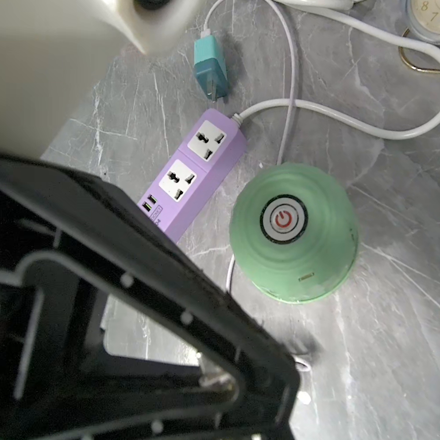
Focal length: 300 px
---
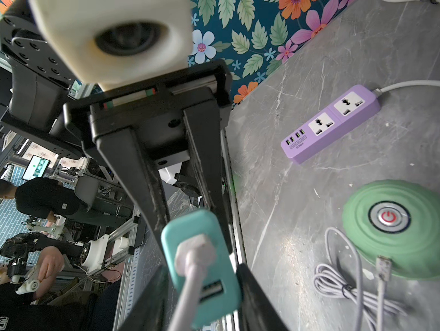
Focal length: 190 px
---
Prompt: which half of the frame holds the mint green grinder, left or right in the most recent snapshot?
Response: Right.

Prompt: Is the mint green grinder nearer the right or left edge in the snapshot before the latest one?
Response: Right.

